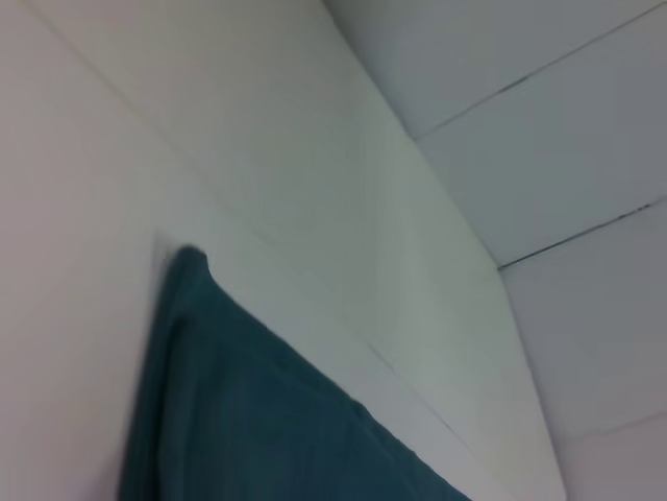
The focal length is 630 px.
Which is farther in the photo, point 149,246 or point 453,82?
point 453,82

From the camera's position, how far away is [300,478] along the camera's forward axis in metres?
0.336

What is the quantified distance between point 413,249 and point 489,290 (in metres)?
0.393

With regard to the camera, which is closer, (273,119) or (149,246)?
(149,246)

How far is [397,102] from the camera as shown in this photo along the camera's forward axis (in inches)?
39.18

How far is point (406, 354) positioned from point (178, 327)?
0.318m

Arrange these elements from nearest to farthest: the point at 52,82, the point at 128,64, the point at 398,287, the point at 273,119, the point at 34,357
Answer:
1. the point at 34,357
2. the point at 52,82
3. the point at 128,64
4. the point at 273,119
5. the point at 398,287

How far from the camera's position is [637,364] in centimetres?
100.5

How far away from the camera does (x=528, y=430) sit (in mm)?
903

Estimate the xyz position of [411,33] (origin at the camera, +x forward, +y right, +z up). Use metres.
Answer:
(0.922, 0.122, 0.319)

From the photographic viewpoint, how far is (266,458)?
312 millimetres

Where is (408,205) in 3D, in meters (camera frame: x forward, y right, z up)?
(0.819, 0.105, 0.064)

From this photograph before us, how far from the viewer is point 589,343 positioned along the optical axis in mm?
1073

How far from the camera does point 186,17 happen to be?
18.38 inches

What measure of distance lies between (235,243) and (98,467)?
17.7 cm

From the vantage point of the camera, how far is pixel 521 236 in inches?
46.88

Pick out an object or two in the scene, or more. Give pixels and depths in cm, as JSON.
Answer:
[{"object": "shirt", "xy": [260, 419], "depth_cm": 32.1}]

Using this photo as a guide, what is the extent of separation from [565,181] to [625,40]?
0.254 metres
